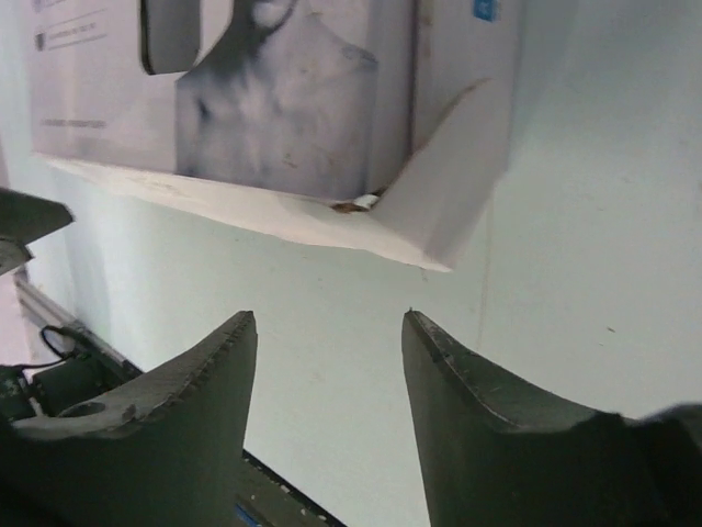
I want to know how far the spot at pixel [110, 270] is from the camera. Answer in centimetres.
45.7
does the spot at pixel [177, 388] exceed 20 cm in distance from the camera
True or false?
False
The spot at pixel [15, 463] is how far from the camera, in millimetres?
39
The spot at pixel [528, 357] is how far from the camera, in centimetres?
19.4
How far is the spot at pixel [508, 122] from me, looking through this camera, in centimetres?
17.3
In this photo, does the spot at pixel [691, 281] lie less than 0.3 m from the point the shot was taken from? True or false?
True
